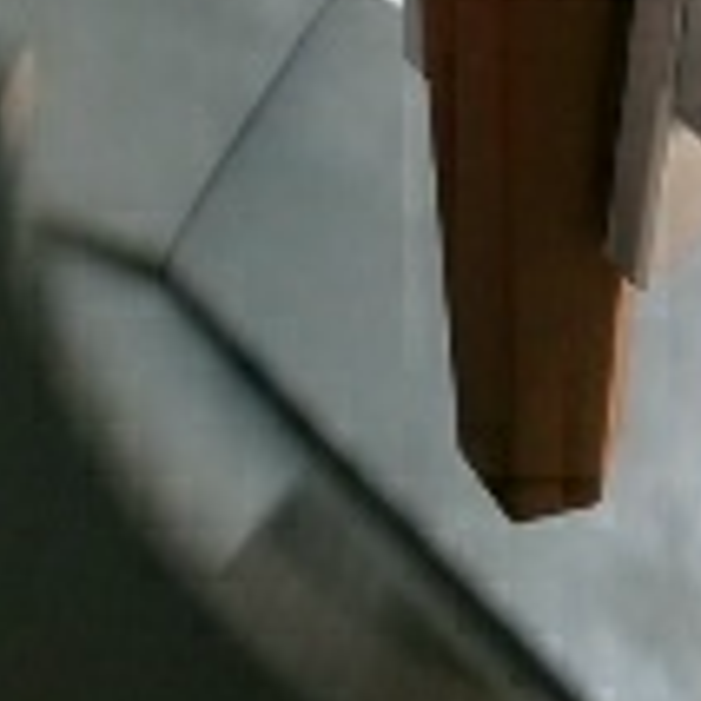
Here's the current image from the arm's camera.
[INFO] depth of the surface at (x=228, y=684): 4.3 inches
[INFO] the surface at (x=605, y=618) depth from viewpoint: 13.1 inches
[INFO] the surface at (x=274, y=572) distance to camera: 8.8 inches
[INFO] d(the surface at (x=605, y=618), the surface at (x=228, y=684)): 9.7 inches
